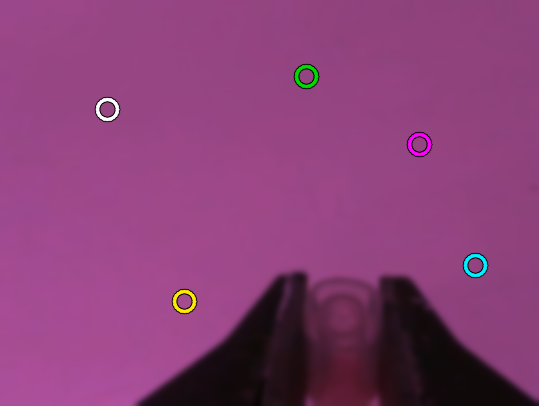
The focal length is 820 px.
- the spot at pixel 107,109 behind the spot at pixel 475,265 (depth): 6 cm
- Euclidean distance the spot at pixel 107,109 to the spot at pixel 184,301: 11 cm
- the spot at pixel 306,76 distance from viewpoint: 40 cm
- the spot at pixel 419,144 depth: 37 cm
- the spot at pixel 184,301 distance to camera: 35 cm
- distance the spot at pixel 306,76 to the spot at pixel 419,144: 7 cm
